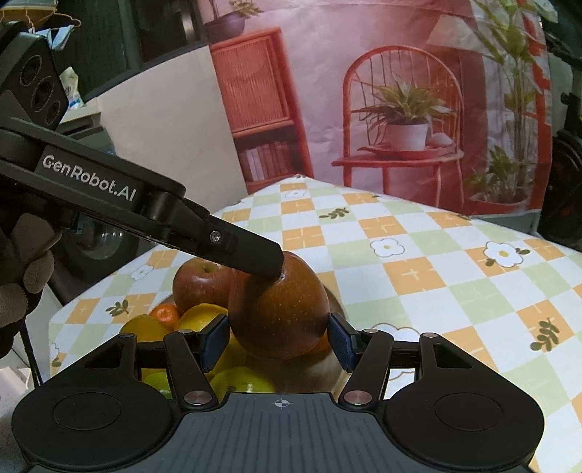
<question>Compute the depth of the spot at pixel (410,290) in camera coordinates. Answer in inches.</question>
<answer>9.5 in.</answer>
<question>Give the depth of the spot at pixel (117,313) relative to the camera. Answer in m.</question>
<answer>0.302 m.</answer>
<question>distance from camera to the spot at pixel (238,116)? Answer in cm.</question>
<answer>70.5 cm.</answer>
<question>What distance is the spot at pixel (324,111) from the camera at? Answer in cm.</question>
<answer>68.7 cm.</answer>
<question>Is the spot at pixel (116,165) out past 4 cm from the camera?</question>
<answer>Yes.</answer>
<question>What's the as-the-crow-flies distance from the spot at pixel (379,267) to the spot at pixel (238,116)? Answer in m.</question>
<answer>0.629 m.</answer>
